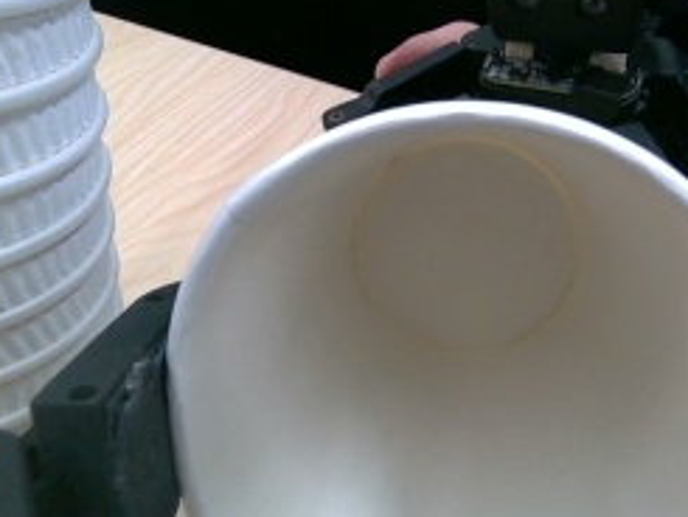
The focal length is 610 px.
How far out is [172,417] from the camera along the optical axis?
0.268ft

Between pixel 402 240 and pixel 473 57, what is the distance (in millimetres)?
91

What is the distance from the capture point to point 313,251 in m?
0.113

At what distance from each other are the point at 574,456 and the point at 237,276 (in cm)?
6.8

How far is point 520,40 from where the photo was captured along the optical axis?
7.38 inches

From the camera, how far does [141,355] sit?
77 millimetres

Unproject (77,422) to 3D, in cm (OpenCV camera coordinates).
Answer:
(-2.9, 1.8, 6.7)

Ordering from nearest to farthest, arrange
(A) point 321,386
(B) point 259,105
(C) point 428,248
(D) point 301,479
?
(D) point 301,479, (A) point 321,386, (C) point 428,248, (B) point 259,105

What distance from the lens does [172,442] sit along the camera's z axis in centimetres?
8.2

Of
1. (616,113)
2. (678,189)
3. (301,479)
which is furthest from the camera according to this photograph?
(616,113)

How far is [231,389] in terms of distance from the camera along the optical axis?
0.091 m

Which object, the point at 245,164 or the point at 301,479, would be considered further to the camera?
the point at 245,164

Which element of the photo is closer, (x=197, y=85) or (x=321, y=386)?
(x=321, y=386)

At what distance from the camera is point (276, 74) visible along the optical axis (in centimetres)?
53.4

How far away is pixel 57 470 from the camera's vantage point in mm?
68

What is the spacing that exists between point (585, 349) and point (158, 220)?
0.880 feet

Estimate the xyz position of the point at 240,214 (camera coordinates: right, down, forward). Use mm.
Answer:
(-12, -5, 74)

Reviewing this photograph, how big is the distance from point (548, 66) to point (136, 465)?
0.553 feet

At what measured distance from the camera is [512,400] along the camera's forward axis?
0.134m

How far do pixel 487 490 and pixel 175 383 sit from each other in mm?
65

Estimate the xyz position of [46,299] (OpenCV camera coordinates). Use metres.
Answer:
(-0.062, 0.009, 0.131)

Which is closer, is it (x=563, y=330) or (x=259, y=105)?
(x=563, y=330)
